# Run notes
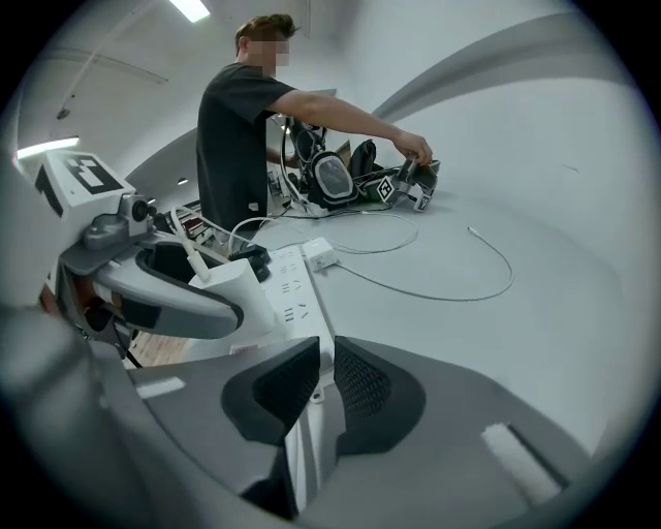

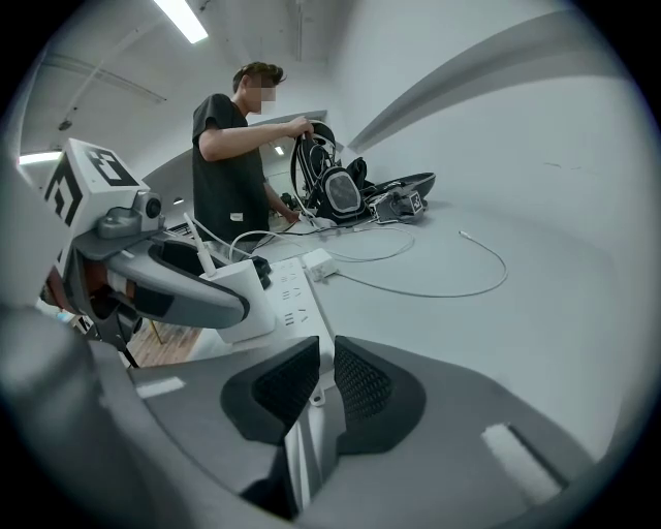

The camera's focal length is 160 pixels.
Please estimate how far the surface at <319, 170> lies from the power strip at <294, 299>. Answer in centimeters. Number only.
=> 46.0
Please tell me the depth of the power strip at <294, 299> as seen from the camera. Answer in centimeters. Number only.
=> 17.5
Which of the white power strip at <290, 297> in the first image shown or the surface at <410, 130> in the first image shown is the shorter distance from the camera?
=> white power strip at <290, 297> in the first image shown
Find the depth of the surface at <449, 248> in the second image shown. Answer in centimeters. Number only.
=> 27.8
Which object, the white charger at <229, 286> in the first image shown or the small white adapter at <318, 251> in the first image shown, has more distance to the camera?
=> small white adapter
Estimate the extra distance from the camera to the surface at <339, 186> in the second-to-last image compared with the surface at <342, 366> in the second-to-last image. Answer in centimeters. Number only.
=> 40.7
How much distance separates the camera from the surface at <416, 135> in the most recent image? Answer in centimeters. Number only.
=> 94.8
